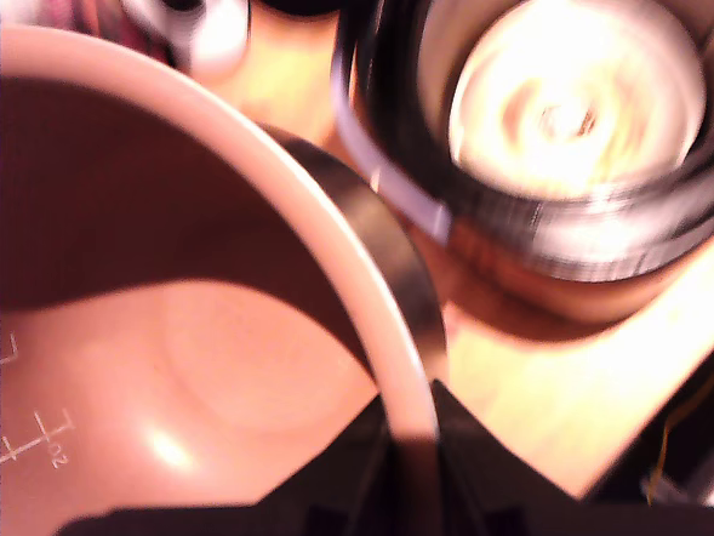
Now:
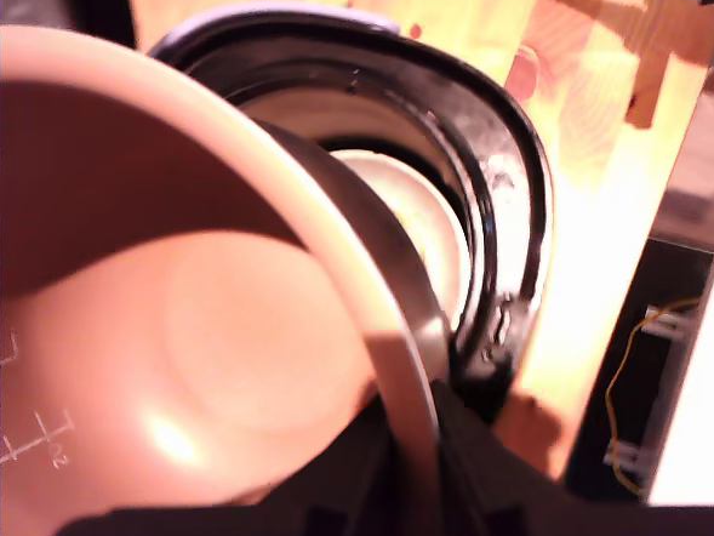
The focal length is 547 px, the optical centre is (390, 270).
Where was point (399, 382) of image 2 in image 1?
moved
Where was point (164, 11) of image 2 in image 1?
out of view
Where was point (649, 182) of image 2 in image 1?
out of view
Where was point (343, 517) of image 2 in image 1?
on the gripper
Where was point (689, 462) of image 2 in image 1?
out of view
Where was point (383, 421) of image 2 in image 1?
on the gripper
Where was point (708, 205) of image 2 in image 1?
out of view
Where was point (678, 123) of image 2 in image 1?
out of view
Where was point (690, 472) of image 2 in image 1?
out of view
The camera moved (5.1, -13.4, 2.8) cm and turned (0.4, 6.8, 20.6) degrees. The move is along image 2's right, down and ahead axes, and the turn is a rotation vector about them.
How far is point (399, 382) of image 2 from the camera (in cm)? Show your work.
Same point in image 1: it moved, so can't triangulate
Depth by eye: about 9.9 cm
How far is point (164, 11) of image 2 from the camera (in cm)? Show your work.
Same point in image 1: out of view, so can't triangulate
Depth by eye: about 52.0 cm
